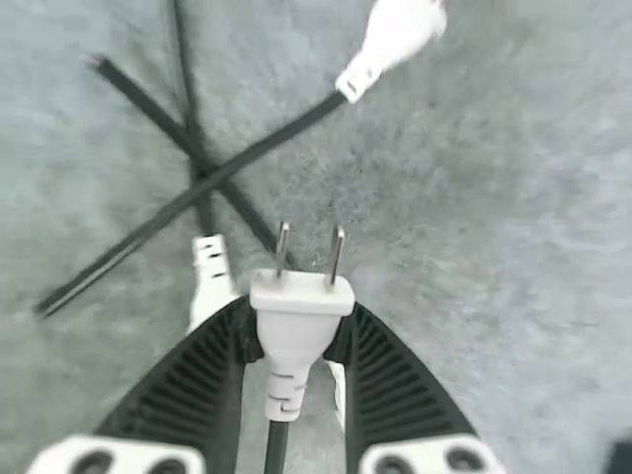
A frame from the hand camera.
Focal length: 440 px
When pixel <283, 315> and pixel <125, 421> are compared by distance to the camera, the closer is pixel <125, 421>.
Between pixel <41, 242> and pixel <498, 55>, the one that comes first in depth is pixel <41, 242>.
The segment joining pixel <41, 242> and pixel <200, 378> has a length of ten centimetres.
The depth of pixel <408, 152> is eighteen centimetres.
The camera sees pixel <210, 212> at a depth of seventeen centimetres.
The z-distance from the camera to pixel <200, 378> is nine centimetres.
